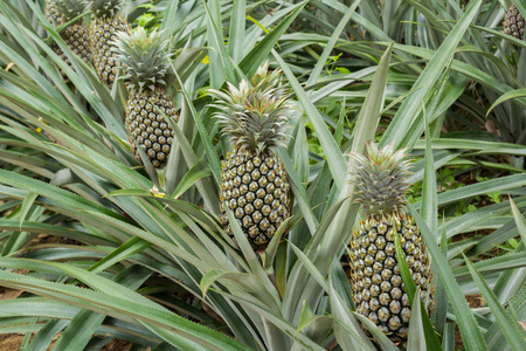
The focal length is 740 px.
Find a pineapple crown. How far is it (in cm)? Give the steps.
Position in the image: (254, 111)
Edge pixels: (243, 151), (268, 62)
Apparent size = √((268 − 243)² + (151 − 62)²) = 92 px
Physical size ≈ 14.6 cm
Depth = focal length × physical size / apparent size = 740 × 14.6 / 92 = 117.4 cm
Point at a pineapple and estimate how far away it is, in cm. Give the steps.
Position in the image: (380, 242)
Edge pixels: (378, 146), (394, 338)
Apparent size = √((394 − 378)² + (338 − 146)²) = 193 px
Physical size ≈ 27.4 cm
Depth = focal length × physical size / apparent size = 740 × 27.4 / 193 = 105.1 cm
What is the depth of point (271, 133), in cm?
117.4
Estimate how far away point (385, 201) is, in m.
1.04
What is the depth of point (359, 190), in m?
1.07
